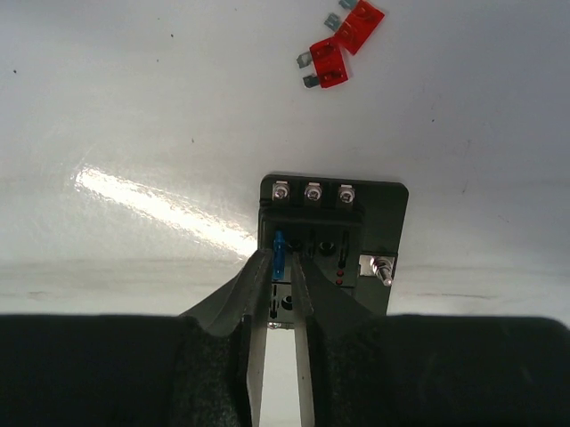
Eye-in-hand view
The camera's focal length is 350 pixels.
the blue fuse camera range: 0.158 meters
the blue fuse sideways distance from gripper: 0.002 meters to the right
